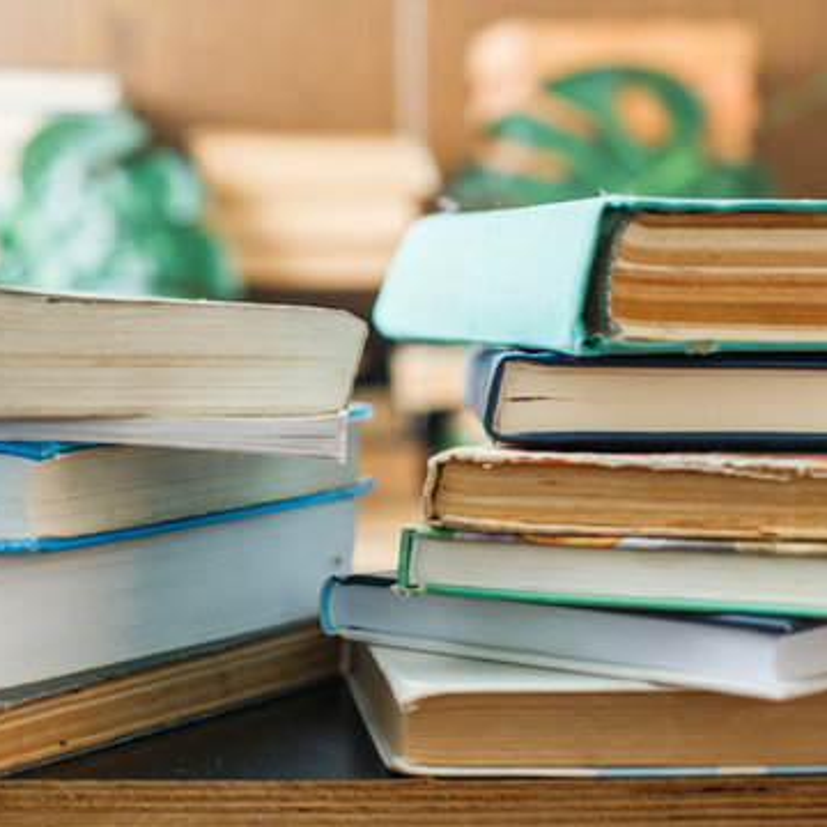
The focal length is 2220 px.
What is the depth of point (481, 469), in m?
0.781
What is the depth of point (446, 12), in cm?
165.4
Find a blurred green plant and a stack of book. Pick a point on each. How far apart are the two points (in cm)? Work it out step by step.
Blurred green plant: pixel (607, 150), depth ≈ 152.3 cm
Stack of book: pixel (313, 203), depth ≈ 154.3 cm
Difference in the image plane ≈ 20.5 cm
Depth difference = 154.3 - 152.3 = 2.0 cm
Distance = √(difference in the image plane² + depth difference²) = √(20.5² + 2.0²) = 20.6 cm
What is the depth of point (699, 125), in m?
1.513
